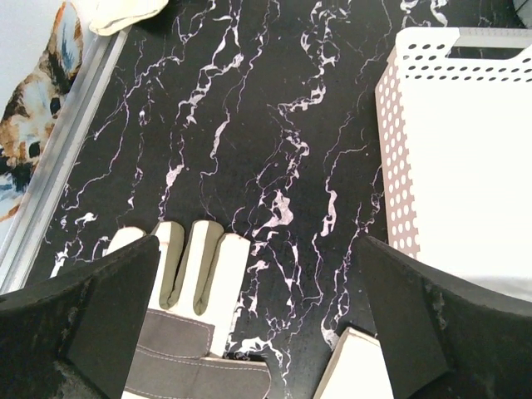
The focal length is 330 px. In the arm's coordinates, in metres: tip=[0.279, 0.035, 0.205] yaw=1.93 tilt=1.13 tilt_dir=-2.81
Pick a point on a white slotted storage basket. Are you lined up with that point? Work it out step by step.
White slotted storage basket: at (455, 115)
Spot straight below the gripper: (247, 268)
Gap right in the picture ≈ 0.244 m
Gap up in the picture ≈ 0.180 m
Picture right, in the arm's axes = (cos(yaw), sin(yaw)) = (cos(1.93), sin(1.93)) = (-0.352, 0.936)
Picture up, in the arm's axes = (-sin(yaw), cos(yaw)) = (-0.936, -0.352)
Move = gap right * picture right + gap up * picture up = 0.244 * (-0.352, 0.936) + 0.180 * (-0.936, -0.352) = (-0.254, 0.165) m
Target = tip + move = (0.279, 0.035) + (-0.254, 0.165) = (0.025, 0.200) m
Length of the move = sqrt((-0.254)^2 + 0.165^2) = 0.303 m
Lined up (within 0.02 m)? 0.303 >= 0.02, so no
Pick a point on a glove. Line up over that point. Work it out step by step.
Glove: at (178, 362)
Spot straight below the gripper: (247, 268)
Gap right in the picture ≈ -0.066 m
Gap up in the picture ≈ -0.090 m
Picture right, in the arm's axes = (cos(yaw), sin(yaw)) = (cos(1.93), sin(1.93)) = (-0.352, 0.936)
Picture up, in the arm's axes = (-sin(yaw), cos(yaw)) = (-0.936, -0.352)
Move = gap right * picture right + gap up * picture up = -0.066 * (-0.352, 0.936) + (-0.090) * (-0.936, -0.352) = (0.107, -0.030) m
Target = tip + move = (0.279, 0.035) + (0.107, -0.030) = (0.386, 0.005) m
Length of the move = sqrt(0.107^2 + (-0.030)^2) = 0.111 m
Lined up already (within 0.02 m)? 0.111 >= 0.02, so no
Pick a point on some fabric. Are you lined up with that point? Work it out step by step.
Fabric: at (115, 16)
Spot straight below the gripper: (247, 268)
Gap right in the picture ≈ -0.178 m
Gap up in the picture ≈ 0.318 m
Picture right, in the arm's axes = (cos(yaw), sin(yaw)) = (cos(1.93), sin(1.93)) = (-0.352, 0.936)
Picture up, in the arm's axes = (-sin(yaw), cos(yaw)) = (-0.936, -0.352)
Move = gap right * picture right + gap up * picture up = -0.178 * (-0.352, 0.936) + 0.318 * (-0.936, -0.352) = (-0.235, -0.279) m
Target = tip + move = (0.279, 0.035) + (-0.235, -0.279) = (0.044, -0.244) m
Length of the move = sqrt((-0.235)^2 + (-0.279)^2) = 0.365 m
Lined up (within 0.02 m)? 0.365 >= 0.02, so no
